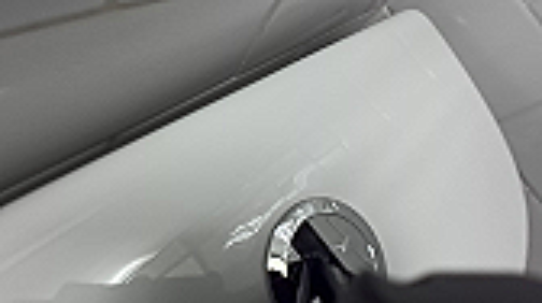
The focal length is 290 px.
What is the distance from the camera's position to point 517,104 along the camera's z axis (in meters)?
0.25

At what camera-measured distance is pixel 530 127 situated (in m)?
0.25

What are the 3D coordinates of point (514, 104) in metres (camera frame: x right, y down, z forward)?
(0.216, -0.048, 0.251)

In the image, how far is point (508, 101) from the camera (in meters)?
0.25

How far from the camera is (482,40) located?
246 millimetres

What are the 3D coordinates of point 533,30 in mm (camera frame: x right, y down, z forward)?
(206, -100, 222)

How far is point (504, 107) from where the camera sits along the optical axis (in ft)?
0.84

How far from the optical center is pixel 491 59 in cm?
24.7

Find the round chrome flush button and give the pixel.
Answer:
[324,243]

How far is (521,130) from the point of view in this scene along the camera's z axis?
0.843 ft

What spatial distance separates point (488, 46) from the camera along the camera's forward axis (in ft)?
0.80
